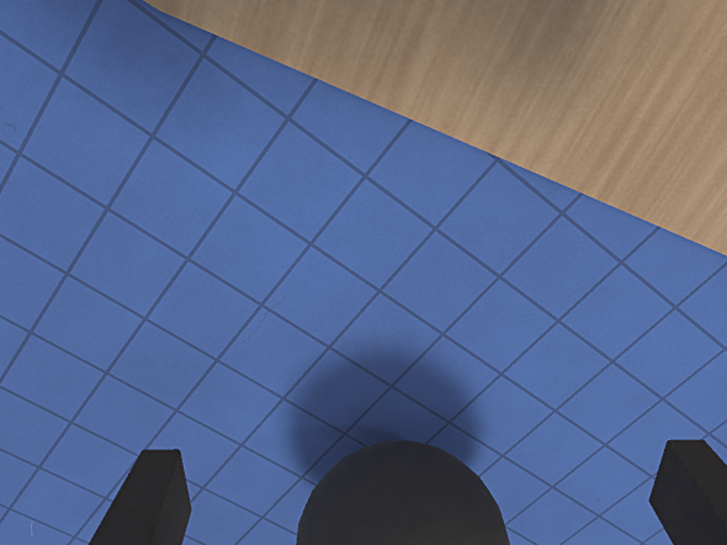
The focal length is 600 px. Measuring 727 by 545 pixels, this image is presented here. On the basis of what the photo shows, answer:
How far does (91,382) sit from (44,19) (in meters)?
0.094

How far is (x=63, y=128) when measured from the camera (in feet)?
0.445

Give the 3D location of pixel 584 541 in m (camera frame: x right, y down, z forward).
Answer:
(0.075, 0.091, 0.202)

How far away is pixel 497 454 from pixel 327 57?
125 millimetres

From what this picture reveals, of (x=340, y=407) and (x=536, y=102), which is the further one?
(x=340, y=407)

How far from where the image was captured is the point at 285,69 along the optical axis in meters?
0.131

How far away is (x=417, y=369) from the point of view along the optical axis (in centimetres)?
16.8

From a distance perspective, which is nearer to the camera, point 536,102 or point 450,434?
point 536,102

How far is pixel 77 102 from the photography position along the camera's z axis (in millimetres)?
133

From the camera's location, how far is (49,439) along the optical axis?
17.7cm

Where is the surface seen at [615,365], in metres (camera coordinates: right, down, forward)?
(0.071, 0.026, 0.169)

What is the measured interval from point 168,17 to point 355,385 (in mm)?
103

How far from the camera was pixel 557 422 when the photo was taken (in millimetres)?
178

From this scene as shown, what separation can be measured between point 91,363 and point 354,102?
0.329 feet

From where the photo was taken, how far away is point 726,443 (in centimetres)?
18.3

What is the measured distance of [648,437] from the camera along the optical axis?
0.182 meters

